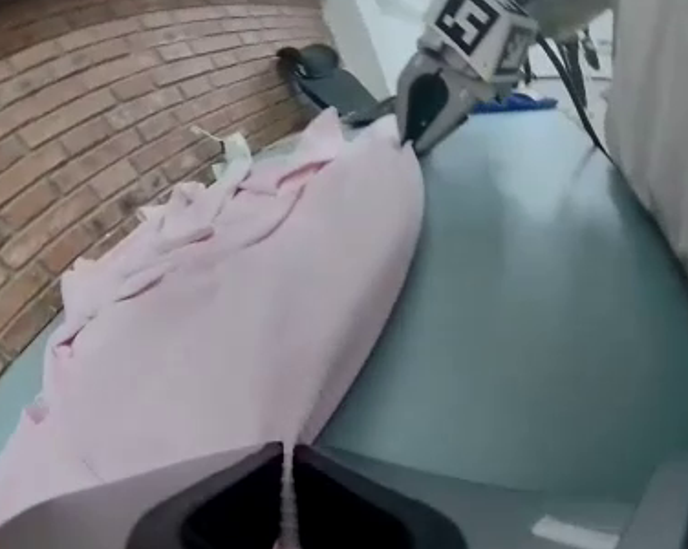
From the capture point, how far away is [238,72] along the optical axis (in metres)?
0.798

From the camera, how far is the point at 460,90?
0.275 metres

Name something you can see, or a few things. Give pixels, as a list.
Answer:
- pink cloth (231, 308)

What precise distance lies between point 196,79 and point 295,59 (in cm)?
39.8

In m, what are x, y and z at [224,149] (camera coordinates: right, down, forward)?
(-0.312, -0.354, 0.688)

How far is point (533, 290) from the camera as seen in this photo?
0.150 metres

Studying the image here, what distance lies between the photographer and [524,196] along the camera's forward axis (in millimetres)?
227

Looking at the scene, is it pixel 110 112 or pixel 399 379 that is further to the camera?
pixel 110 112

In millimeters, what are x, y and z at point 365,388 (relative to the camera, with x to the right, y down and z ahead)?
(12, 55, 128)

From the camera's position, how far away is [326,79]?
100.3 centimetres

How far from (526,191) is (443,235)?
0.340 feet

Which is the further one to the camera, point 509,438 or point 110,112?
point 110,112

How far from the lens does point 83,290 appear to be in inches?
11.77

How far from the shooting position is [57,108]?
0.348 m

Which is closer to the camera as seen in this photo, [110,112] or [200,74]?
[110,112]

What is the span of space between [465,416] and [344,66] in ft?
6.211

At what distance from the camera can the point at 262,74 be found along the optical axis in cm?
89.7

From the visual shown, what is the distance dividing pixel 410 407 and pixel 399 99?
1.129 feet
